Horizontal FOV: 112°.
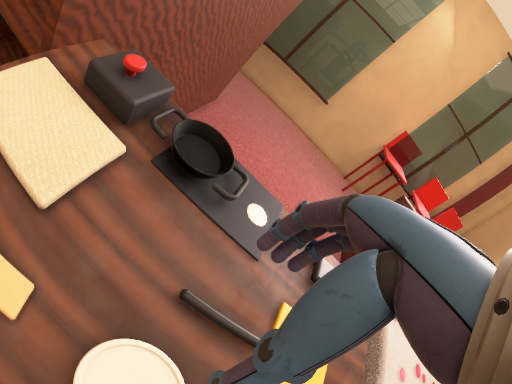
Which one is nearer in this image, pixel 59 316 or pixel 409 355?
pixel 59 316

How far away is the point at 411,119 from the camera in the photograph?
244.1 cm

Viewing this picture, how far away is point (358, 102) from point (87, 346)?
2.94 metres

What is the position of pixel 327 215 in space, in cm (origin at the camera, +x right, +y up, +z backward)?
(4.1, -1.4, -14.7)

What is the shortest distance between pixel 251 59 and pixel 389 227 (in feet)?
10.00

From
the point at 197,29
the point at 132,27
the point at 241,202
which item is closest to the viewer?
the point at 241,202

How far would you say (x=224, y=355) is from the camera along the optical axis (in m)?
0.27

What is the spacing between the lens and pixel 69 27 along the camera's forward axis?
1.240 ft

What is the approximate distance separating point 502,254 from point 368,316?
355.9cm

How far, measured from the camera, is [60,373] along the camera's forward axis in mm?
151

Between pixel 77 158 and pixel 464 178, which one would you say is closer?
pixel 77 158

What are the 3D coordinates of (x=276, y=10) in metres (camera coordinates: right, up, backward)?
(0.123, 1.089, -1.304)

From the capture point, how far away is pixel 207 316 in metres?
0.28

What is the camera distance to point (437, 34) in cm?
185.4

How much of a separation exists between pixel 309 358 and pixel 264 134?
229.8 centimetres

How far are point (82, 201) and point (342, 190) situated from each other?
2.76 metres

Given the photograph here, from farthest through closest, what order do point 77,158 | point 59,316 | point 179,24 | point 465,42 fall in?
point 465,42 > point 179,24 > point 77,158 > point 59,316

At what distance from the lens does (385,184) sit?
2.95 metres

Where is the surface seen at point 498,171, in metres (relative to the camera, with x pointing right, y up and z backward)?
(2.999, 0.253, -2.240)

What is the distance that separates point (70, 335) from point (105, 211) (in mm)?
149

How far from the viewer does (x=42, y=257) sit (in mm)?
198

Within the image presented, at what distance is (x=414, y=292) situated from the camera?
6.1cm

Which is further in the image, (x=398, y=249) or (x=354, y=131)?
(x=354, y=131)
